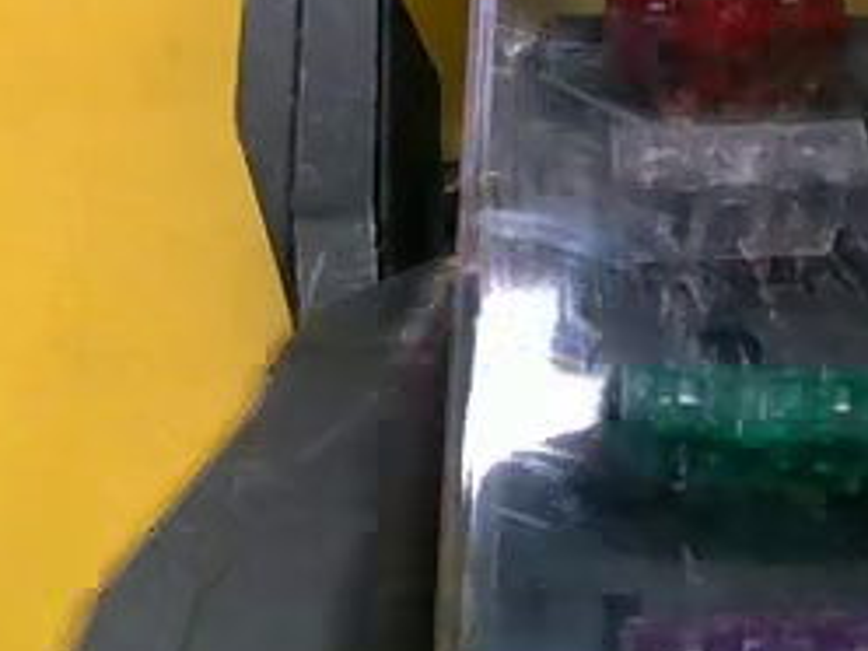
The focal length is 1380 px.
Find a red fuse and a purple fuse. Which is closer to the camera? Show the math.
Red fuse: at (747, 40), depth ≈ 10.3 cm
Purple fuse: at (806, 649), depth ≈ 7.6 cm
Compare the depths: 7.6 < 10.3
Closer to the camera: purple fuse
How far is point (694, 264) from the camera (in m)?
0.091
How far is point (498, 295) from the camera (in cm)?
9.0
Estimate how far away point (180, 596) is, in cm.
6.3
